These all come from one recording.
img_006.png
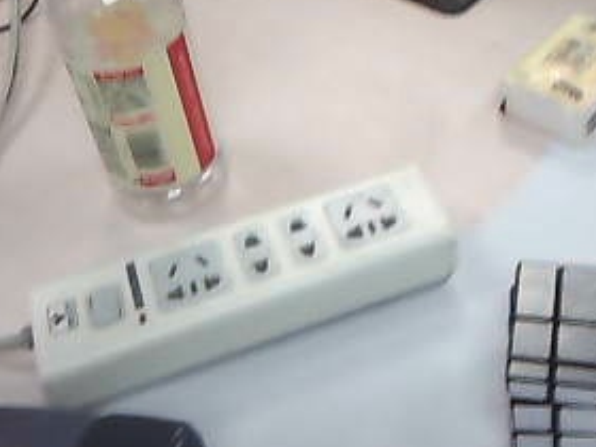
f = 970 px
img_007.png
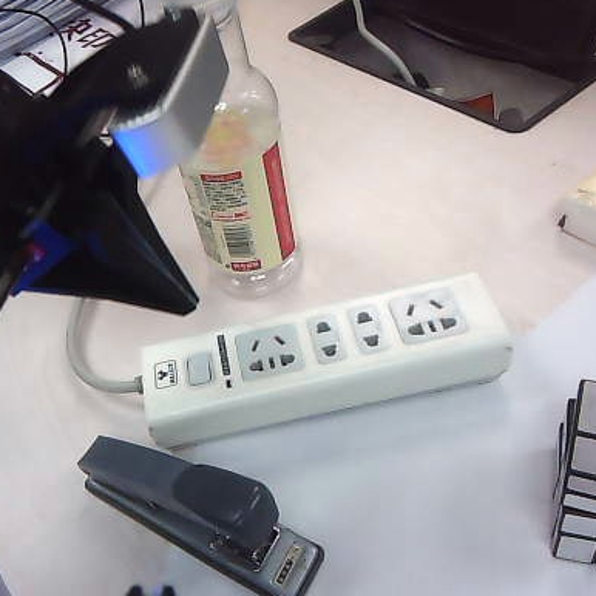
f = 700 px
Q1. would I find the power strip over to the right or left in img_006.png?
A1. left

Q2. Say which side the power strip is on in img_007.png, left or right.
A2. right

